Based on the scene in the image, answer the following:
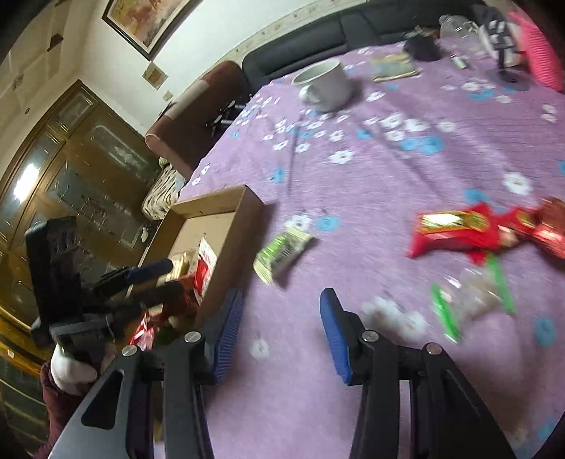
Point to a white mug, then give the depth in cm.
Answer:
[324, 85], 25.8 cm

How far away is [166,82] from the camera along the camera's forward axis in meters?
1.773

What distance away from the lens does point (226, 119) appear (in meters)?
1.310

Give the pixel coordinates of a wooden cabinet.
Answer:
[67, 174]

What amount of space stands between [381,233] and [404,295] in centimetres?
5.3

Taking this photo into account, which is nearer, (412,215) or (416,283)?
(416,283)

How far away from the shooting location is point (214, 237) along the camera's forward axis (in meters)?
0.283

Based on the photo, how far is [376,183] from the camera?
18.5 centimetres

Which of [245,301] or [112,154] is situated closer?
[245,301]

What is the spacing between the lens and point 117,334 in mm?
112

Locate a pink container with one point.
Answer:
(536, 49)

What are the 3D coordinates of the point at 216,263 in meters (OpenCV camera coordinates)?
(-0.061, 0.031, 0.195)

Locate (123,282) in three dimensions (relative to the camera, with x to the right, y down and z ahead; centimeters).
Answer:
(-17.7, 5.8, 19.3)

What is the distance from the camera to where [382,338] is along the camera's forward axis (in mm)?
74

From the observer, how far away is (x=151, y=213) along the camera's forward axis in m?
2.321

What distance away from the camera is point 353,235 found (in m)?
0.175

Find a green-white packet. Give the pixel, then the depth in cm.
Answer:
(282, 253), 18.7 cm

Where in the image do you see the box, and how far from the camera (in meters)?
(225, 210), 0.296 meters

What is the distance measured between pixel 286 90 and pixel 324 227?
1.430ft

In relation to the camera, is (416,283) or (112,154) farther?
(112,154)

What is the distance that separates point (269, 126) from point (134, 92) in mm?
2904

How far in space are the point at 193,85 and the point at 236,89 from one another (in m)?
0.359

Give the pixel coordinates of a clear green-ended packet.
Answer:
[468,300]
